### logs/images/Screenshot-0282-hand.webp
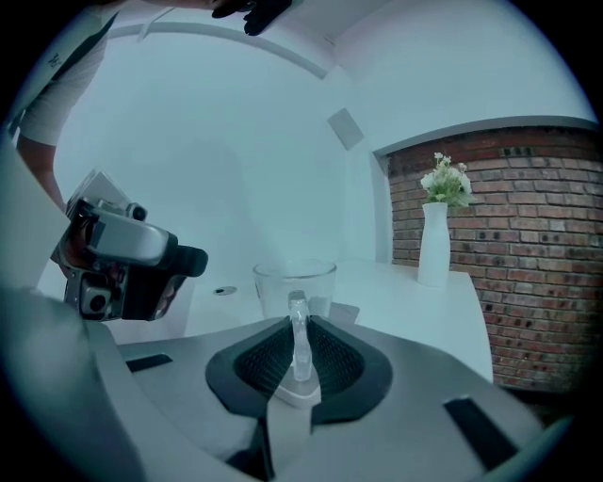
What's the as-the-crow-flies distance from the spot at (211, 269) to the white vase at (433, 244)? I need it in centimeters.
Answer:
~69.2 cm.
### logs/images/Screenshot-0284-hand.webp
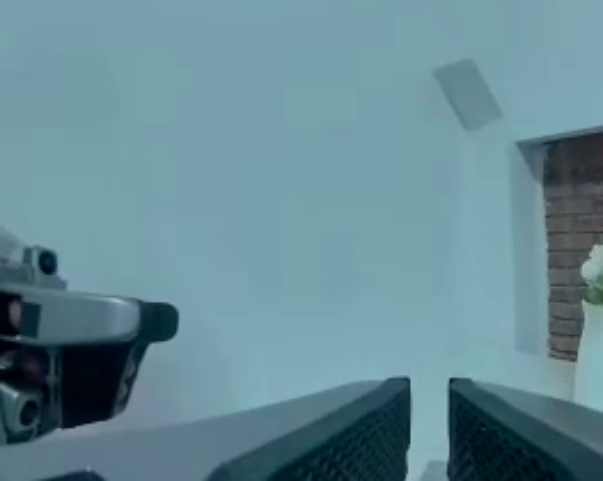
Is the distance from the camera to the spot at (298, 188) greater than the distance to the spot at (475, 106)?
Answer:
Nope.
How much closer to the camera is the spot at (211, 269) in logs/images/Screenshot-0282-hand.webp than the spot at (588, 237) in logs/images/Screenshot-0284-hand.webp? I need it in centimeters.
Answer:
37.2 cm.
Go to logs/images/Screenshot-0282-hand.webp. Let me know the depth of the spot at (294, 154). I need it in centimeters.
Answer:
~60.4 cm.
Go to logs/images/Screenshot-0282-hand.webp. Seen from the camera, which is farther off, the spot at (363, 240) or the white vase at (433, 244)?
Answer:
The spot at (363, 240).
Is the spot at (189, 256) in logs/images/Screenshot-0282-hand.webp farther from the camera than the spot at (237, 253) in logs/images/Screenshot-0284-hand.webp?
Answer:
Nope.
